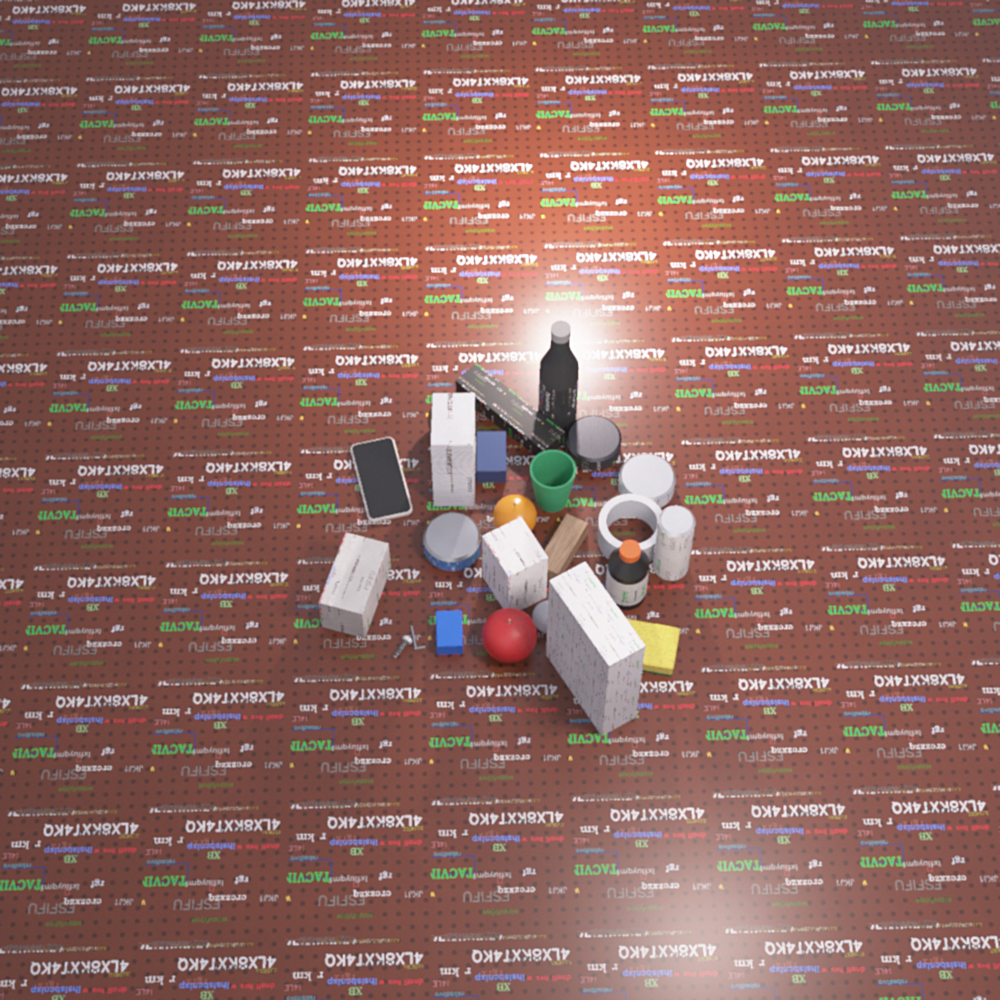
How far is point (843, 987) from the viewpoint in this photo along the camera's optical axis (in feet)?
8.723

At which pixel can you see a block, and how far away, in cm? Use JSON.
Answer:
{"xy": [449, 632], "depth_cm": 290.5}

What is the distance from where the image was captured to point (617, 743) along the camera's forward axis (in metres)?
2.842

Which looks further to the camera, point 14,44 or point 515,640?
point 14,44

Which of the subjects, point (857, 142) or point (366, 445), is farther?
point (857, 142)

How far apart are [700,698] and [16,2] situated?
178.9 centimetres

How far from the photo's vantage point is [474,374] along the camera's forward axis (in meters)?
3.129

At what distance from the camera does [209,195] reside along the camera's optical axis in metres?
3.364

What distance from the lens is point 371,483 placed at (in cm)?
305.8

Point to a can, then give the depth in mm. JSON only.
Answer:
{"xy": [648, 478], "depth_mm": 3031}

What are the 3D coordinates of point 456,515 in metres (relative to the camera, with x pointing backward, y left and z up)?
(-2.997, 0.065, -0.023)

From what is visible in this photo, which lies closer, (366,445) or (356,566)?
(356,566)

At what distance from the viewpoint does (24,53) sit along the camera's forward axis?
11.588 ft

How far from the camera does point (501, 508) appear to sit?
298.1cm

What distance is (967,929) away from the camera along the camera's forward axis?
270.0 cm

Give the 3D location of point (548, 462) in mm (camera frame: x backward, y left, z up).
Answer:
(-3017, -72, 56)

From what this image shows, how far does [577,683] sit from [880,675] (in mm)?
442

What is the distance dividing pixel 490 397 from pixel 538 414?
0.080 metres

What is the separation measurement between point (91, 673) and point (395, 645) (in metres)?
0.438
